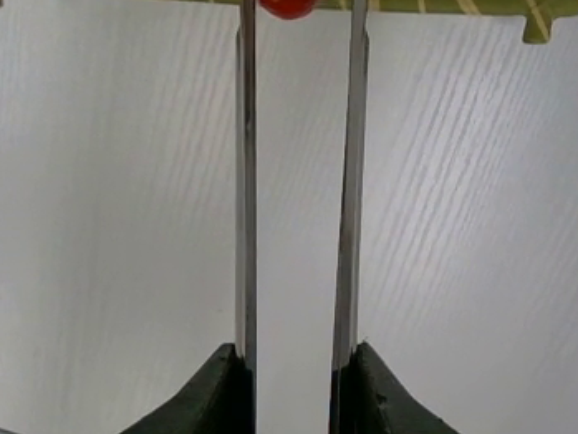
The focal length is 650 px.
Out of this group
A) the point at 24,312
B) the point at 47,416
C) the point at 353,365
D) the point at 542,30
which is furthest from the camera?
the point at 47,416

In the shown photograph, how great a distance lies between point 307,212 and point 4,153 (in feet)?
0.452

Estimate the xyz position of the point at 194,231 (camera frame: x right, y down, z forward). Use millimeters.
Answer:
(-43, 7, 296)

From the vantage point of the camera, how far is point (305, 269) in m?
0.296

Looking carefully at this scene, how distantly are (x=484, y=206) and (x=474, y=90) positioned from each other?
4.9cm

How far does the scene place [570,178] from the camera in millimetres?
265

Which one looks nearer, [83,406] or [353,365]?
[353,365]

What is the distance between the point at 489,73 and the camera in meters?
0.254

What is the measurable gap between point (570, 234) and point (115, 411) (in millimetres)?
245

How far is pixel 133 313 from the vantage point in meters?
0.318

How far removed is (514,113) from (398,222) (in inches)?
2.57

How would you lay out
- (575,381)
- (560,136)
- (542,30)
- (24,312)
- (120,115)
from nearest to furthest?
(542,30) < (560,136) < (120,115) < (575,381) < (24,312)

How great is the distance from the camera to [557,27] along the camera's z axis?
24.5cm

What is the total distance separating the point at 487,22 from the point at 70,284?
22.1 centimetres

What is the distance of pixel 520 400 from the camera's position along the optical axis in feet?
1.012

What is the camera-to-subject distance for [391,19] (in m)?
0.251

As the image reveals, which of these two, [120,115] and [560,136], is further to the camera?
[120,115]

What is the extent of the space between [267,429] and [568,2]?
24.2cm

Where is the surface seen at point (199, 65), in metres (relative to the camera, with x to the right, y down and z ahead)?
(-0.036, -0.061, 0.268)

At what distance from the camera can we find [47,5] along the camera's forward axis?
0.267 metres

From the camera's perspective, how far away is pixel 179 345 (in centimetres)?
32.2

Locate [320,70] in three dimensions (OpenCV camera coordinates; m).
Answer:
(0.013, -0.058, 0.262)

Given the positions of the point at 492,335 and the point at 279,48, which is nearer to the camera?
the point at 279,48
